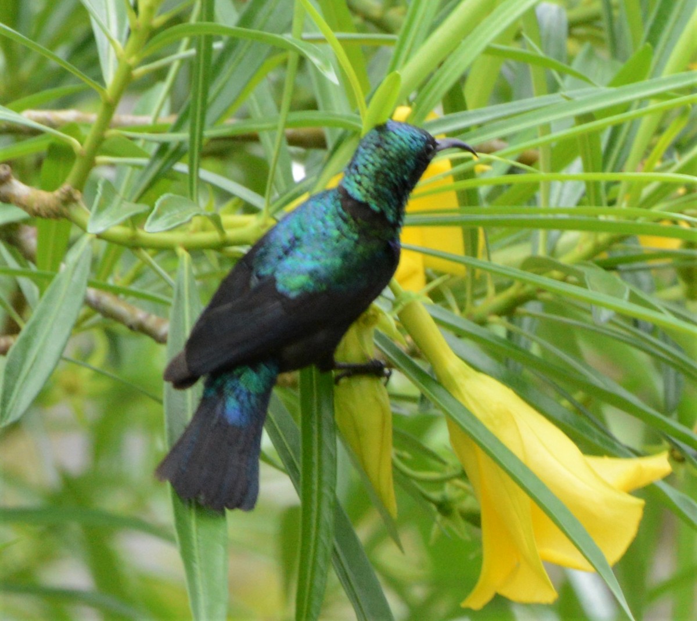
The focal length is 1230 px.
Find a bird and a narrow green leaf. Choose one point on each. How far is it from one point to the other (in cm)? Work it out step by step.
Bird: pixel (290, 310), depth ≈ 28.6 cm
Narrow green leaf: pixel (247, 35), depth ≈ 27.9 cm
Gap in the image plane ≈ 6.3 cm
Depth gap = 28.6 − 27.9 = 0.7 cm
Straight-line distance = √(gap in the image plane² + depth gap²) = √(6.3² + 0.7²) = 6.3 cm
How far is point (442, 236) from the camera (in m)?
0.361
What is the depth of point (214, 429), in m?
0.288
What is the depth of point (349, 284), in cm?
28.7
